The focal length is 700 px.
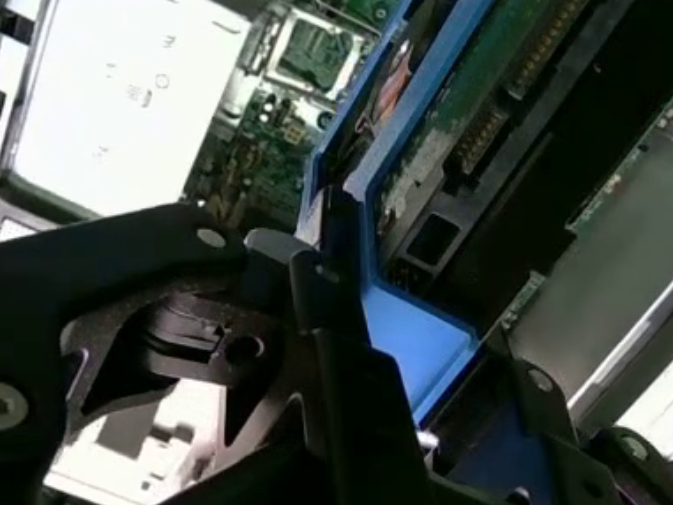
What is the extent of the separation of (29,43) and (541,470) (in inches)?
11.10

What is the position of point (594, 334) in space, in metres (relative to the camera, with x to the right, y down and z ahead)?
(0.146, 0.047, 0.390)

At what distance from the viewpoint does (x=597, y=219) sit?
1.587 feet

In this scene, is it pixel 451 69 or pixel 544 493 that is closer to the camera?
pixel 544 493

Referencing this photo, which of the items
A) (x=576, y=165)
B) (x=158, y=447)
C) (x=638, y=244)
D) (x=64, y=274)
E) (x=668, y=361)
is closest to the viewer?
(x=64, y=274)

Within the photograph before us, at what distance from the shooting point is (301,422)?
0.091m

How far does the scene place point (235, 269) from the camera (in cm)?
10.9

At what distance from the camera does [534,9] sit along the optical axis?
120mm

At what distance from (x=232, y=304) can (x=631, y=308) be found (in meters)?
0.312

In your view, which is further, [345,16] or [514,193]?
[345,16]

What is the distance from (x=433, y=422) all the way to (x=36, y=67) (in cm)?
25.7

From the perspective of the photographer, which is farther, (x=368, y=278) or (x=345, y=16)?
(x=345, y=16)

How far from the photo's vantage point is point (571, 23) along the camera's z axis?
11.7cm

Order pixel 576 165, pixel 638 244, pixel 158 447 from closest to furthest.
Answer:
pixel 576 165, pixel 638 244, pixel 158 447

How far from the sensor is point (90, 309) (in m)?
0.086

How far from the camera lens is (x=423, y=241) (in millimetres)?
134

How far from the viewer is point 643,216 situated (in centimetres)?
42.0

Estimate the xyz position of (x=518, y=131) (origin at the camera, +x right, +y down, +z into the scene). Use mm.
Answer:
(32, -21, 124)

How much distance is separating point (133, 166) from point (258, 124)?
0.144 metres

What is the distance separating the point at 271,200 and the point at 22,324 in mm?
409

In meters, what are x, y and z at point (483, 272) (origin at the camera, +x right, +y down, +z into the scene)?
(0.028, 0.004, 0.135)

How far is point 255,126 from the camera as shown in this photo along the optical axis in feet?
1.513

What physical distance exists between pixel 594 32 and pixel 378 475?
0.081m
